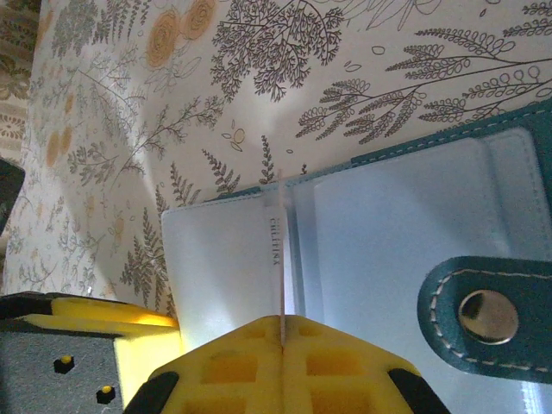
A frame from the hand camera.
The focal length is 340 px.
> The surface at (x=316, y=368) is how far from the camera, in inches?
Around 2.8in.
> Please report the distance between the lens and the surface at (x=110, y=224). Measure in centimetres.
Around 24.1cm.
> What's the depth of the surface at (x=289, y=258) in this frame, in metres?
Around 0.127m.
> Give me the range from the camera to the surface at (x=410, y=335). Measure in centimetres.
Around 9.7cm.
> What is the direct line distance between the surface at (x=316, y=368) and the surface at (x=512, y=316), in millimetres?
Around 49mm.
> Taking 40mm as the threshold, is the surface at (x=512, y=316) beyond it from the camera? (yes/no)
Yes.
